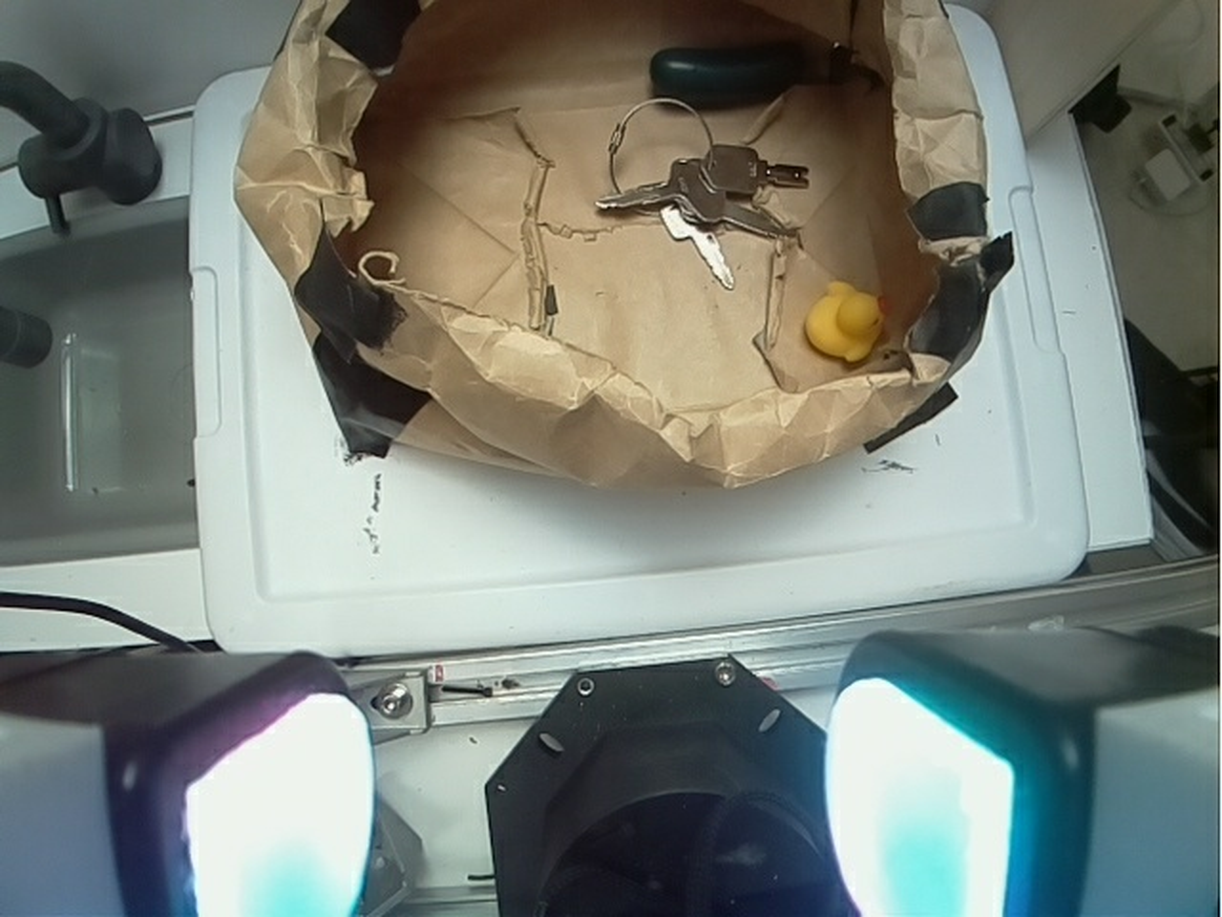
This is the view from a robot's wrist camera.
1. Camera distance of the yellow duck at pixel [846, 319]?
Approximately 28.7 centimeters.
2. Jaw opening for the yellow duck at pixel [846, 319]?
3.3 centimeters
